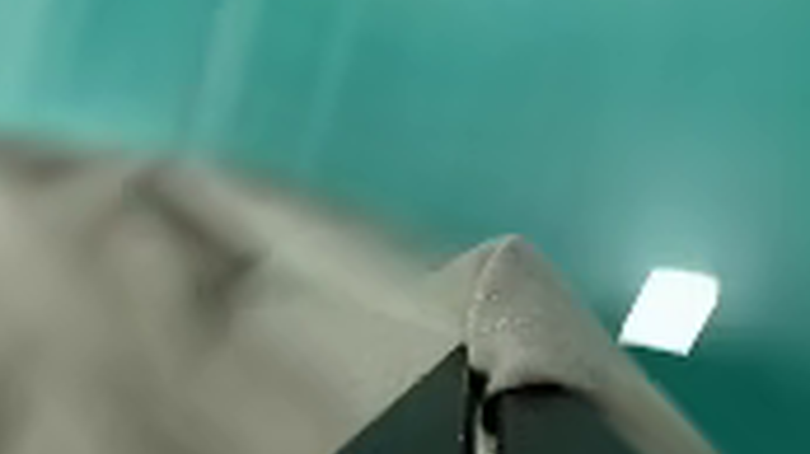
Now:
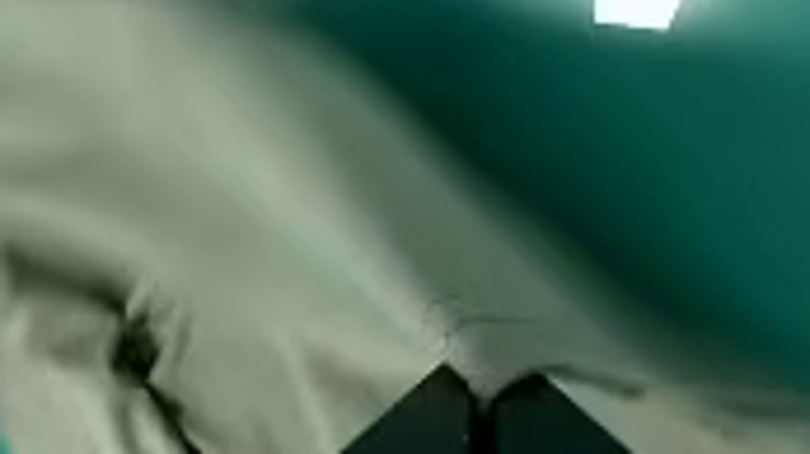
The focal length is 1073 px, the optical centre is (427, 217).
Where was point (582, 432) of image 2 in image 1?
on the gripper
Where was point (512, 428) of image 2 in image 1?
on the gripper
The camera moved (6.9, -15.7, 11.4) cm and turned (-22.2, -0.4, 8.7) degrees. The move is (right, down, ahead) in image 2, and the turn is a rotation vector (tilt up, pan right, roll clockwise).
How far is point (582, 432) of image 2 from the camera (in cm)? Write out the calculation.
Same point in image 1: it moves with the camera, so can't triangulate
Depth ~ 13.0 cm
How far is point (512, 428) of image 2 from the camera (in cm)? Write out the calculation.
Same point in image 1: it moves with the camera, so can't triangulate
Depth ~ 13.6 cm
